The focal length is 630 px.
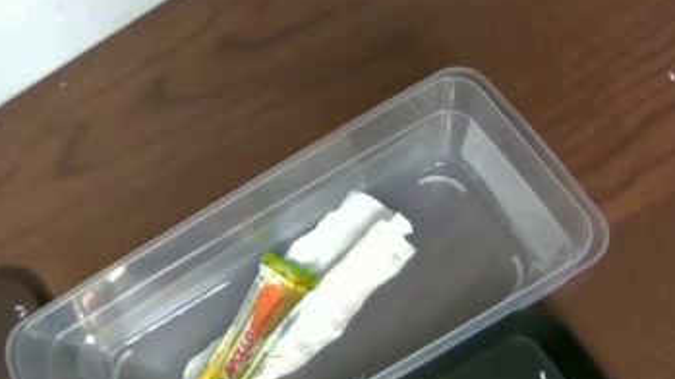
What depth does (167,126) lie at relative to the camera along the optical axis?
1.647 ft

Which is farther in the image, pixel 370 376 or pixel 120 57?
pixel 120 57

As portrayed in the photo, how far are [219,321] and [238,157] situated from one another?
0.425ft

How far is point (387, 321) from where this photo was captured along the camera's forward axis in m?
0.420

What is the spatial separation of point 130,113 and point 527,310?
0.337 metres

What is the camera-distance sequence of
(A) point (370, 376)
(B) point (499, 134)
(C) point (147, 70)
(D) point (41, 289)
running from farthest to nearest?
(C) point (147, 70) > (D) point (41, 289) > (A) point (370, 376) > (B) point (499, 134)

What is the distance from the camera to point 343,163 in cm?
41.0

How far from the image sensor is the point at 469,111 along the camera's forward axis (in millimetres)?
394

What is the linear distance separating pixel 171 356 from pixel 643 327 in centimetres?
30.4

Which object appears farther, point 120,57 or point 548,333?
point 120,57

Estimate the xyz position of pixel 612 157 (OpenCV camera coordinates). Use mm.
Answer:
(178, -20, 453)

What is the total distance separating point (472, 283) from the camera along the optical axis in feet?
1.393

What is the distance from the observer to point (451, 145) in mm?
443

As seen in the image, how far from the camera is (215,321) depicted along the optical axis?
0.432 m

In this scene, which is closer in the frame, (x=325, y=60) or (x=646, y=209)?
(x=646, y=209)

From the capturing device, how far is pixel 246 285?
43.9cm

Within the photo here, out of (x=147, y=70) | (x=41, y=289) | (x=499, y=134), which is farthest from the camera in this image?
(x=147, y=70)

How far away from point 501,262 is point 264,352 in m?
0.165

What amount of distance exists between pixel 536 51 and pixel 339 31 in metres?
0.145

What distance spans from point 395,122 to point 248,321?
0.157 meters

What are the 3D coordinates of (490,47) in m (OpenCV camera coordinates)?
(0.109, -0.103, 0.496)

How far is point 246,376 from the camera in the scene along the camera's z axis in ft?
1.270

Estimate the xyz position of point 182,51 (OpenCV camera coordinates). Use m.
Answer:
(-0.132, -0.117, 0.528)
